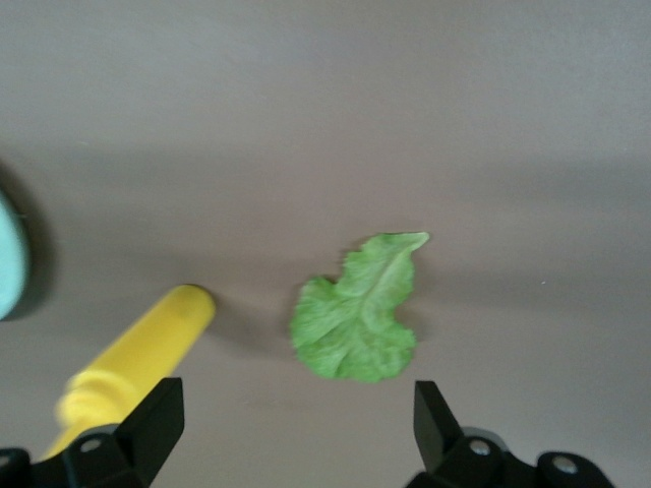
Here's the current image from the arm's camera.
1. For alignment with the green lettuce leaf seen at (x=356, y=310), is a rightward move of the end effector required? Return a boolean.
true
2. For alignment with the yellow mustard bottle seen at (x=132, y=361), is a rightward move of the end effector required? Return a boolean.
false
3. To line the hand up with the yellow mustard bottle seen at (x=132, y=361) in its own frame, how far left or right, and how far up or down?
left by 12.3 cm, down by 3.3 cm
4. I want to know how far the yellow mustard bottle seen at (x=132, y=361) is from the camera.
27.0 cm
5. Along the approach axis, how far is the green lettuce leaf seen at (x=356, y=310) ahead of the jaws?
18.0 cm
